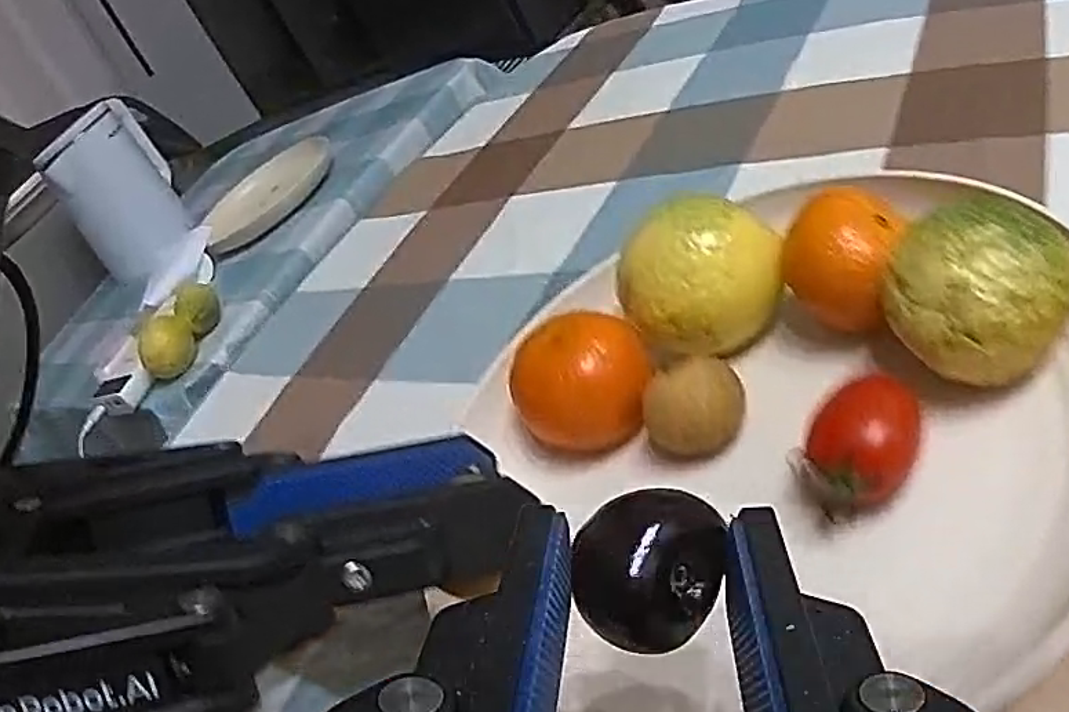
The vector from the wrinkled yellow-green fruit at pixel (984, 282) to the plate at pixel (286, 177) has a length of thirty-six inches.
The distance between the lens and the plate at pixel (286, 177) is thirty-seven inches.
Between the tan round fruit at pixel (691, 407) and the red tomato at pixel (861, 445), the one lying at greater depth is the tan round fruit.
